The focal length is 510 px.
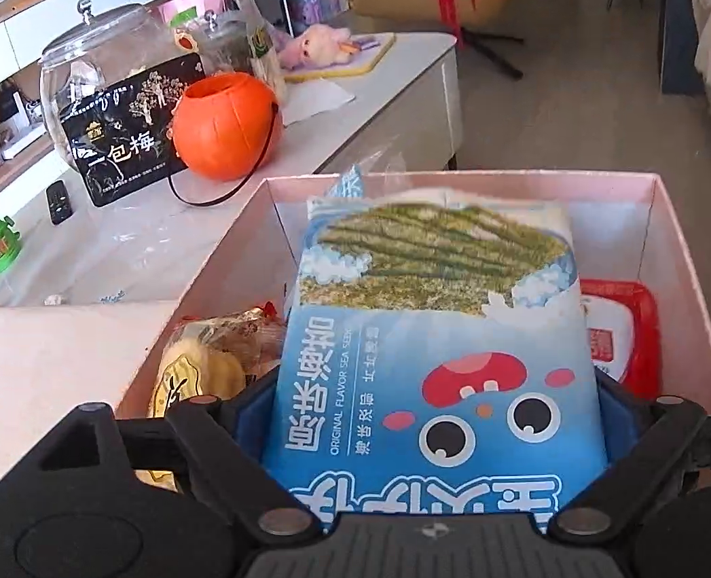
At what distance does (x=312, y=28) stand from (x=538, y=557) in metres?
1.034

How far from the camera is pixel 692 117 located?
1.351 m

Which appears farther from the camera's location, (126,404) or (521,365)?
(126,404)

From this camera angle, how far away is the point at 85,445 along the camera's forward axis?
0.081 metres

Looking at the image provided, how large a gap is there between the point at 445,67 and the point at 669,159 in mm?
755

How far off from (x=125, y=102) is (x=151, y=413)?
0.650 metres

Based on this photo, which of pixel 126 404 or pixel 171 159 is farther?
pixel 171 159

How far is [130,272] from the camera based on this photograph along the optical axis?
575 mm

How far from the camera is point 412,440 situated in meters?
0.113

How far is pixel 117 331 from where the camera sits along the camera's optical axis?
0.986ft

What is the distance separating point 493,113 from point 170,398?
5.322 feet

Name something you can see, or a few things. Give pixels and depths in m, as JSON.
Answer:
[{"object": "yellow cracker bag", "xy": [204, 373], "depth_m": 0.157}, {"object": "blue seaweed-snack packet", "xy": [439, 339], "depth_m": 0.127}, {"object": "red-lidded tub", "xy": [622, 332], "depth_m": 0.189}, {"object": "open pink box", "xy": [686, 284], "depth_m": 0.152}]

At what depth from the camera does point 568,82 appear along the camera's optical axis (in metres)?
1.675

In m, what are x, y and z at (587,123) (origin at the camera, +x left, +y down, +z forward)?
(-0.730, -0.527, 1.429)

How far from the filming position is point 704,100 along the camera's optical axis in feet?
4.638

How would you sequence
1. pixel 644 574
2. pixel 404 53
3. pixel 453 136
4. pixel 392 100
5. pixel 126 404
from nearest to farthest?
1. pixel 644 574
2. pixel 126 404
3. pixel 392 100
4. pixel 404 53
5. pixel 453 136

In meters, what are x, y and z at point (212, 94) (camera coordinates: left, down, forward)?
(0.188, -0.240, 0.593)

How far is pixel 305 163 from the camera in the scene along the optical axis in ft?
2.201
